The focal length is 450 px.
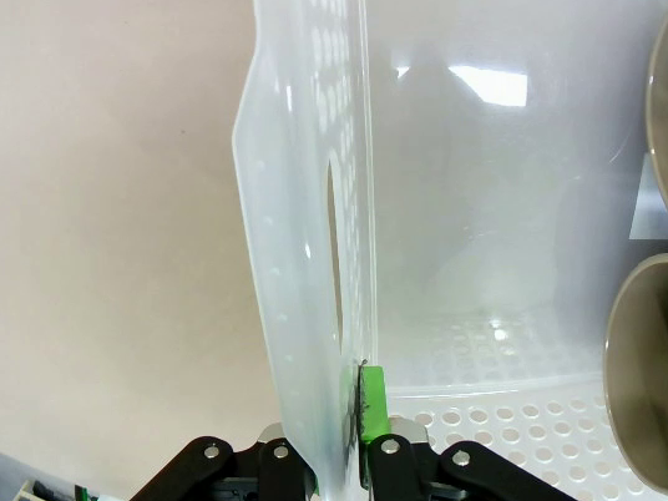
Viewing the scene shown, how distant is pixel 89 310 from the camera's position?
0.736ft

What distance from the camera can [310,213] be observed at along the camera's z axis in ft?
0.27

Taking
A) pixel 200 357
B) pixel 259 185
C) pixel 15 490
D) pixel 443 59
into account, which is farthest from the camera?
pixel 15 490

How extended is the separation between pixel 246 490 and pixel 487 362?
0.14 m

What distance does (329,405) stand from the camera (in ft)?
0.31

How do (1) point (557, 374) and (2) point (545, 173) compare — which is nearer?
(2) point (545, 173)

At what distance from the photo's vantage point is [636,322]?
17.2 centimetres

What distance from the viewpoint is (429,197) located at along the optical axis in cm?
16.8

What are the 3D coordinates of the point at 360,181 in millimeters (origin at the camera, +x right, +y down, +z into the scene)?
(10, -26, 168)

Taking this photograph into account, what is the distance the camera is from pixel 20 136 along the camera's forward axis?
180 mm

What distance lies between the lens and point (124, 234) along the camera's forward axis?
19.7 cm

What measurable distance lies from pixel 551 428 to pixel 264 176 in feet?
0.61

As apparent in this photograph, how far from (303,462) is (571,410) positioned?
0.522 ft

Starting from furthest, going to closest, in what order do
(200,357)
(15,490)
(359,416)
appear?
(15,490) > (200,357) > (359,416)

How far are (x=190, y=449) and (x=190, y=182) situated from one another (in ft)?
0.38

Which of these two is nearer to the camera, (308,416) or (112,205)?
(308,416)

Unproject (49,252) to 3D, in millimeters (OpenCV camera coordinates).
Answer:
(-153, 0, 209)

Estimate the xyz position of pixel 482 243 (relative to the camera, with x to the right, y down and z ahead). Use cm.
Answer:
(6.0, -0.3, 17.6)

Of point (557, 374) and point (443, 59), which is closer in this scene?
point (443, 59)

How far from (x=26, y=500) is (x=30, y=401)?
3.23 m

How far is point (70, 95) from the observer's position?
0.17 metres

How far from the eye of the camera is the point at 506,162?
6.24 inches

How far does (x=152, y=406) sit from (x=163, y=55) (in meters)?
0.20
